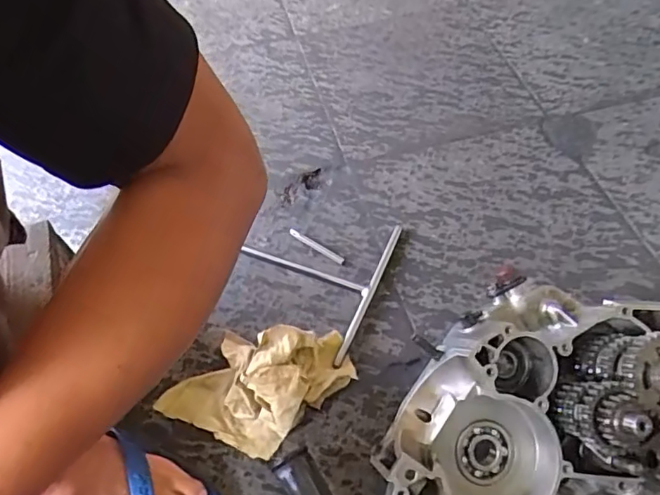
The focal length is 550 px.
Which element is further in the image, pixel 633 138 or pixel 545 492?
pixel 633 138

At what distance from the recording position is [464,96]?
0.797m

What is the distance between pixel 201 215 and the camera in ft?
0.908

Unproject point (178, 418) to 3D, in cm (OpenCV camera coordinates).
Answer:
(-15.0, 16.8, 53.8)

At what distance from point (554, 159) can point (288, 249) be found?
37.1cm

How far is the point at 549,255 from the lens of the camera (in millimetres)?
638

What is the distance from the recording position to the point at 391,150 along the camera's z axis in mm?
734

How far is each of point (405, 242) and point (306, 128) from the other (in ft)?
0.756

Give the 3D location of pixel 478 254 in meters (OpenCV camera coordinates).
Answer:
(0.172, 0.008, 0.642)

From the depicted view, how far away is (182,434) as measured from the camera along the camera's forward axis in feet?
1.742

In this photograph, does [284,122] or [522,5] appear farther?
[522,5]

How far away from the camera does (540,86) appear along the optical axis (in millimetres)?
811

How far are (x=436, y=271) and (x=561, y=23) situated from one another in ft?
1.751

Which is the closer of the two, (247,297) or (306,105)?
(247,297)

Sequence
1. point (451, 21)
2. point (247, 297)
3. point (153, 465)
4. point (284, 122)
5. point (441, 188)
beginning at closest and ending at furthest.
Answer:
point (153, 465), point (247, 297), point (441, 188), point (284, 122), point (451, 21)

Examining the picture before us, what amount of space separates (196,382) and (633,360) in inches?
15.25

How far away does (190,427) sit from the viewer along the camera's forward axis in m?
0.534

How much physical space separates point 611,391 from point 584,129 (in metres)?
0.459

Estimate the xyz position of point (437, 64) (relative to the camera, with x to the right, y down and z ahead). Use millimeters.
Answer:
(163, -278, 838)

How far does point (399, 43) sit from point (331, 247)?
0.405 metres

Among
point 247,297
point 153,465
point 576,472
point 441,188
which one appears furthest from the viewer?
point 441,188

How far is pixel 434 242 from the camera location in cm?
65.3

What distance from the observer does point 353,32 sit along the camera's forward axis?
0.883m
